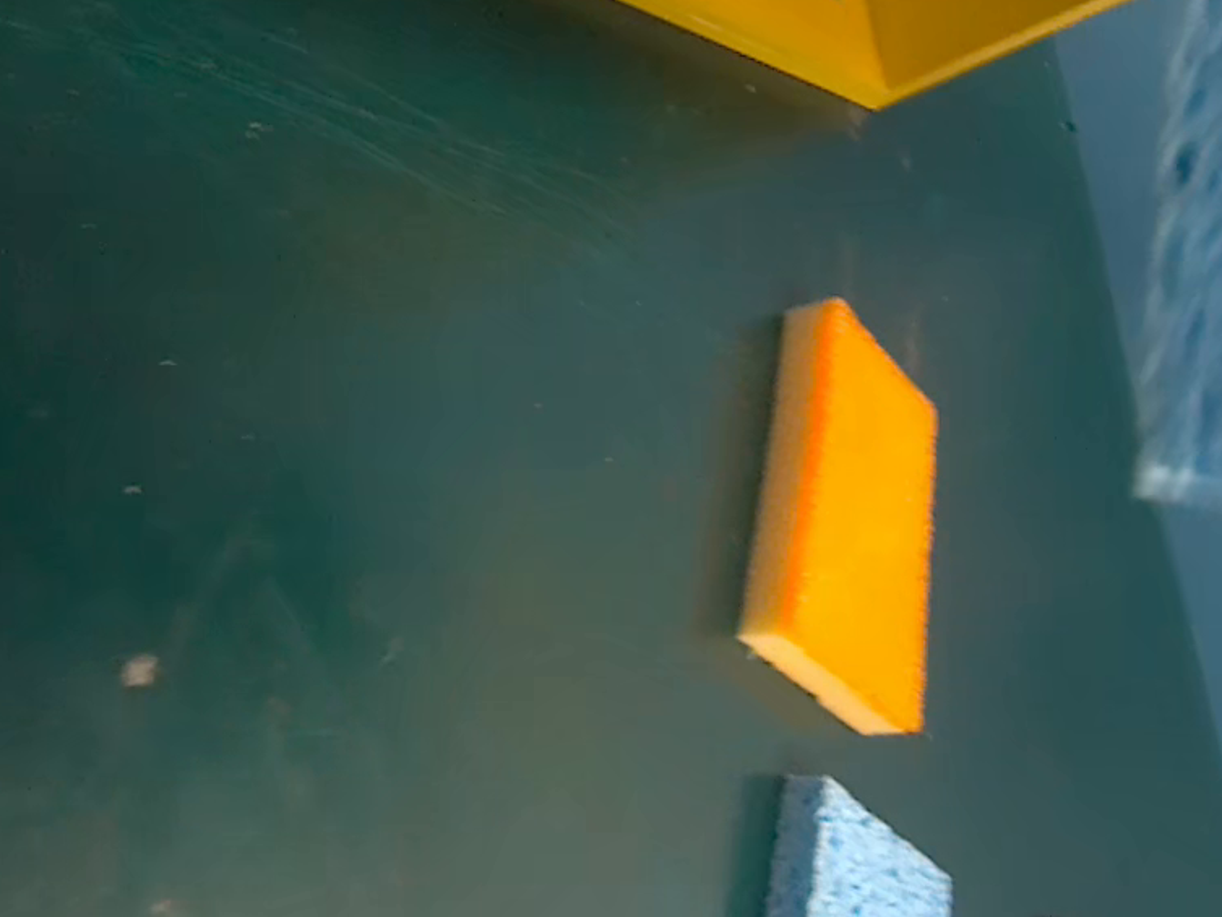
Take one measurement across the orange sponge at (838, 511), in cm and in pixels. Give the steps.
Physical span ≈ 11.9 cm
Edge pixels: (830, 710), (848, 306)
Apparent span = √((848 - 830)² + (710 - 306)²) = 404 px
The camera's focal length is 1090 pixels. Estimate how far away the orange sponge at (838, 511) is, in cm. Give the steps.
Depth = focal length · physical span / apparent span = 1090 · 11.9 / 404 = 32.1 cm
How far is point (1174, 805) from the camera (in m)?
0.529
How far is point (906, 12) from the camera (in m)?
0.438
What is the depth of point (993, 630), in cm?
43.4
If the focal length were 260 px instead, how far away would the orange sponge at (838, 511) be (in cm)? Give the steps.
Depth = focal length · physical span / apparent span = 260 · 11.9 / 404 = 7.7 cm
